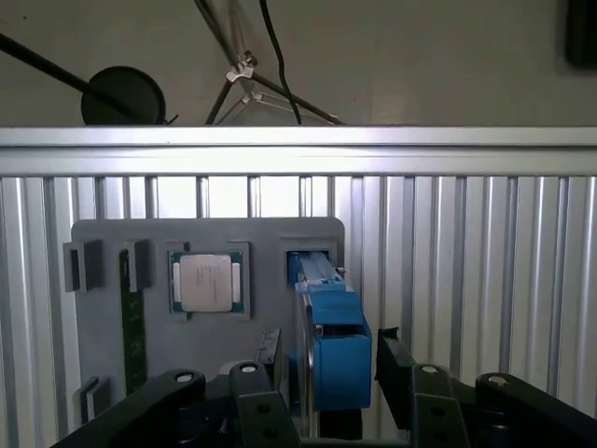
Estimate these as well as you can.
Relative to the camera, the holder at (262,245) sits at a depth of 27 centimetres.
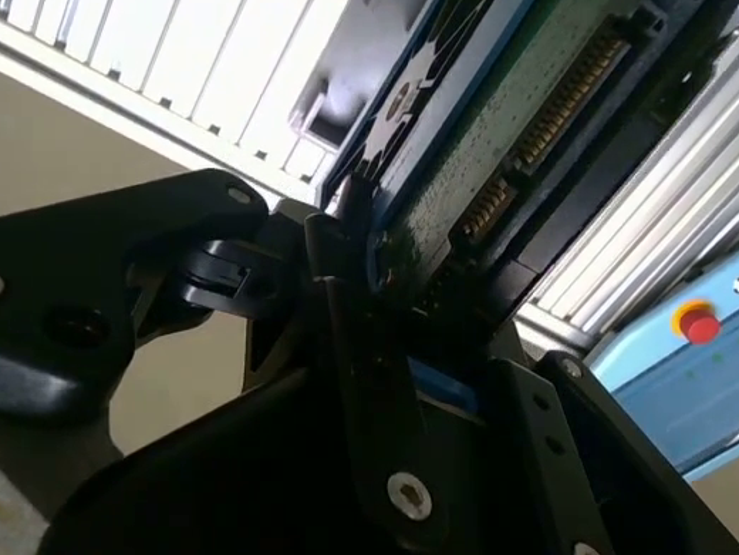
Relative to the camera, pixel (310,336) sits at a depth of 10 centimetres.
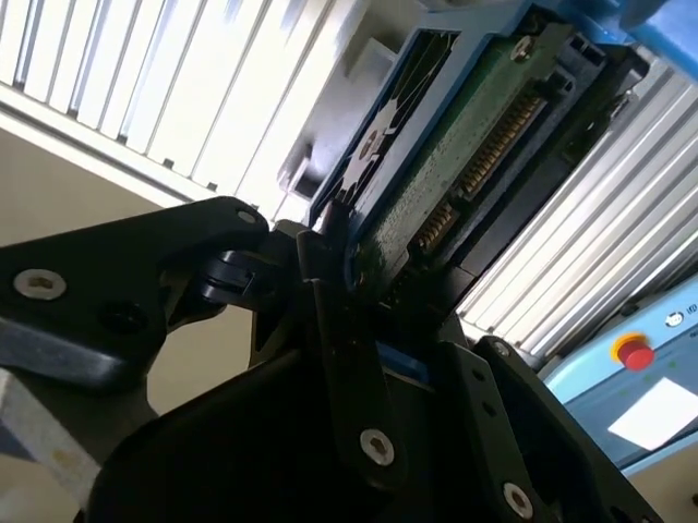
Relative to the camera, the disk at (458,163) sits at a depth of 10 centimetres.
